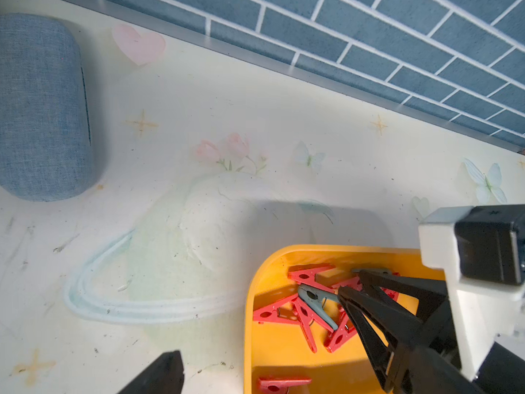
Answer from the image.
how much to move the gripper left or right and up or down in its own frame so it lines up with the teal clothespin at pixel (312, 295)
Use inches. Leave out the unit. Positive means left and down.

[-0.7, +4.1]

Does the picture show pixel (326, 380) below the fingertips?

yes

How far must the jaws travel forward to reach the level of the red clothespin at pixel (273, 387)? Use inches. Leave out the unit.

3.2

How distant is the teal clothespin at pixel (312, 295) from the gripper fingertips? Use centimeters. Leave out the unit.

16.9

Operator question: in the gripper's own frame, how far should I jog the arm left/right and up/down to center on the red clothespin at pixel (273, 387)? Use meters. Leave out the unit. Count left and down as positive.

[+0.023, +0.164]

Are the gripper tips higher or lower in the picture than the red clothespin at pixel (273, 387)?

higher

